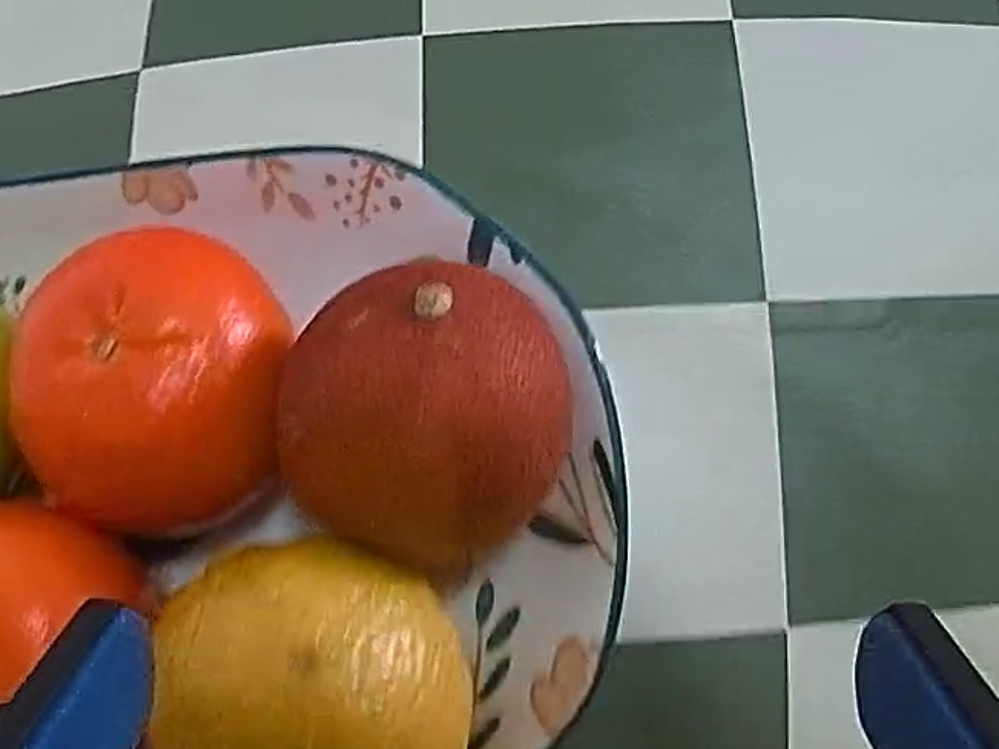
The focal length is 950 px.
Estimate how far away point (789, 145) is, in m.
0.223
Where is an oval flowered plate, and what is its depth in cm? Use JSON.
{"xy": [278, 191], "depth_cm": 20.7}
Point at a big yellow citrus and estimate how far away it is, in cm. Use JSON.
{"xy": [309, 728], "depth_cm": 14.3}
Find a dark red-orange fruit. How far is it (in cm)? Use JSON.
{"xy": [424, 413], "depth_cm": 15.7}
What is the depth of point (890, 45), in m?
0.225
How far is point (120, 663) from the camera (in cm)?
10.3
